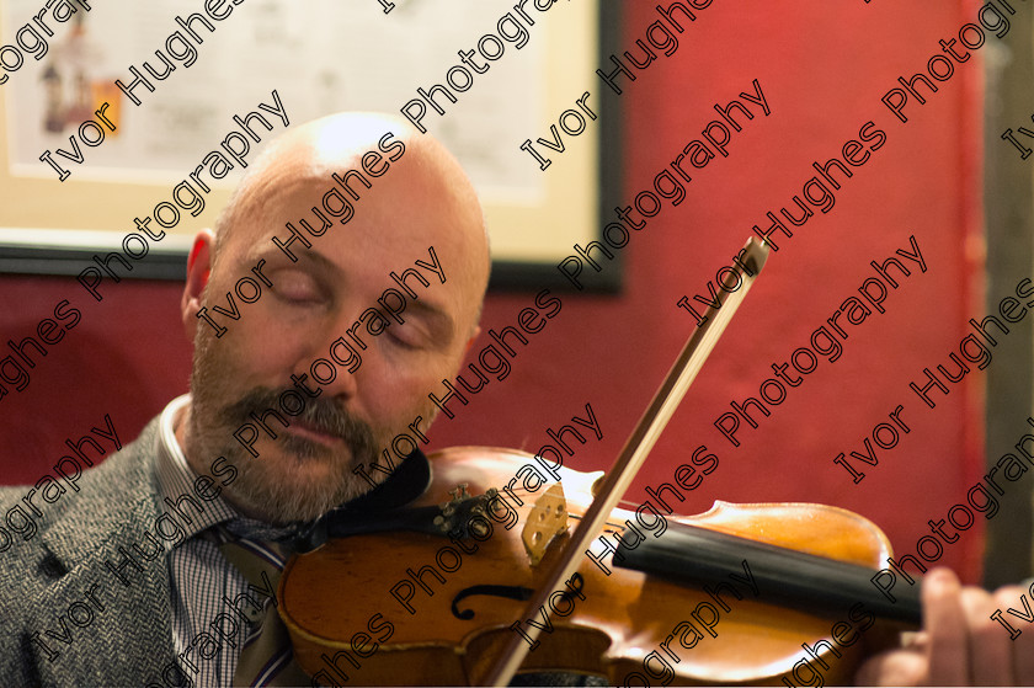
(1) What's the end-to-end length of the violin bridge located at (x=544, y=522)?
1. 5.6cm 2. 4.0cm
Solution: 2
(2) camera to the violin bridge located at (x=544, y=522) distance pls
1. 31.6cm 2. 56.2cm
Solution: 2
